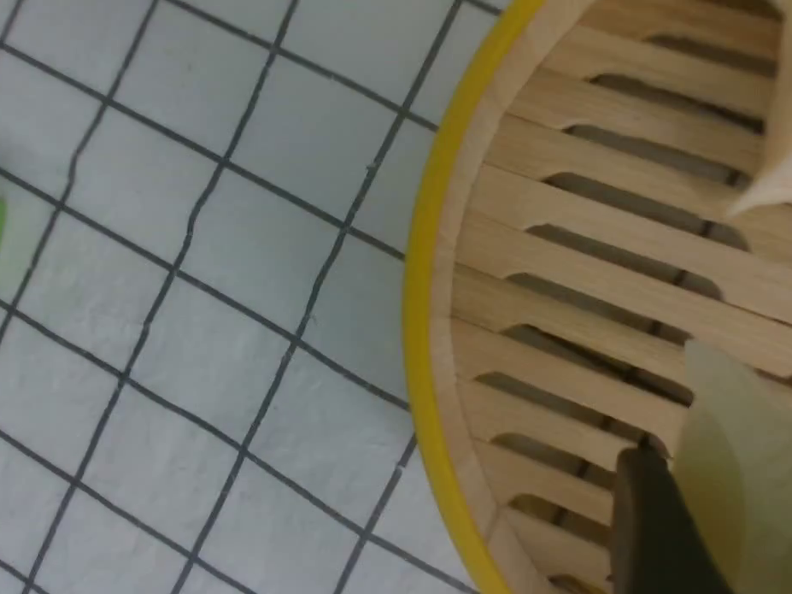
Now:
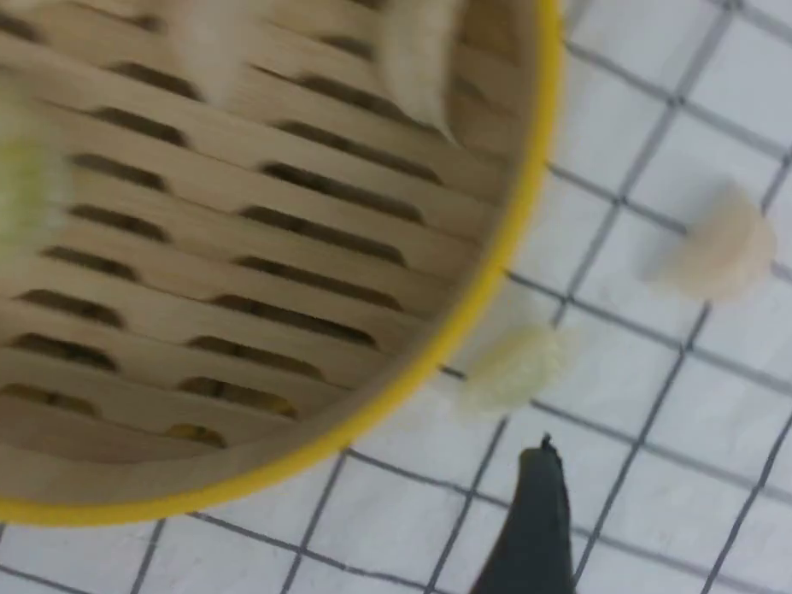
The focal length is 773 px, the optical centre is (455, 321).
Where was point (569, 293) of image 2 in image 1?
out of view
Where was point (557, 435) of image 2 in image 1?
out of view
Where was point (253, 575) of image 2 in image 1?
out of view
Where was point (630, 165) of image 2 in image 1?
out of view
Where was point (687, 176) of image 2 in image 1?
out of view
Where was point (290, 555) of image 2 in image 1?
out of view
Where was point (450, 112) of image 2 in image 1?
out of view
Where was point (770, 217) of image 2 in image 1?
out of view
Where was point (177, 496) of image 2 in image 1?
out of view
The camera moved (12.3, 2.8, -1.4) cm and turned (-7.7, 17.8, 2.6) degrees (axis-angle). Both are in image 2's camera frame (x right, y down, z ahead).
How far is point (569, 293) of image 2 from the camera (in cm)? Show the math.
Same point in image 1: out of view, so can't triangulate
Estimated depth ≈ 27.9 cm
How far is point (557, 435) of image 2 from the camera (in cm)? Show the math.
Same point in image 1: out of view, so can't triangulate
Estimated depth ≈ 28.4 cm
